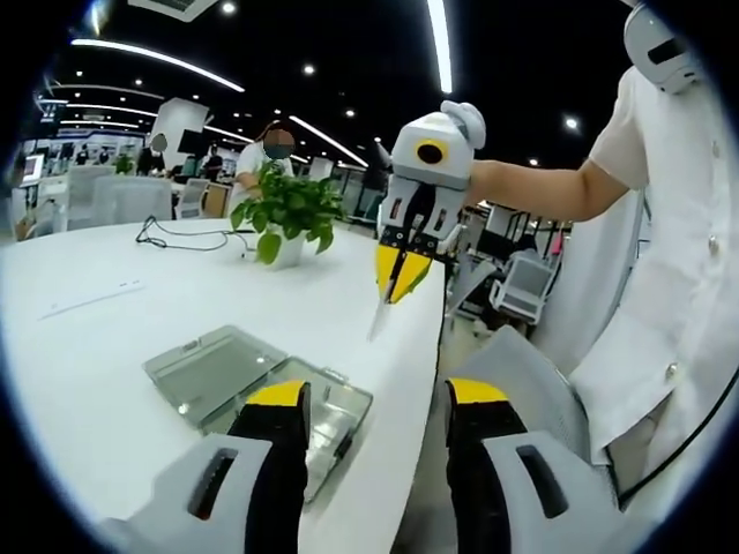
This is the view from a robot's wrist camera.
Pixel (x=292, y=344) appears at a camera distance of thirty-eight centimetres.
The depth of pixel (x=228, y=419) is seventeen centimetres.
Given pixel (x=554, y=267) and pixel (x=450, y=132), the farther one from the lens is pixel (x=554, y=267).
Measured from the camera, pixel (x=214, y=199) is three hundred seventy-five centimetres away.
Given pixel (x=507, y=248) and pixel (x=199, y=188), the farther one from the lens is pixel (x=507, y=248).
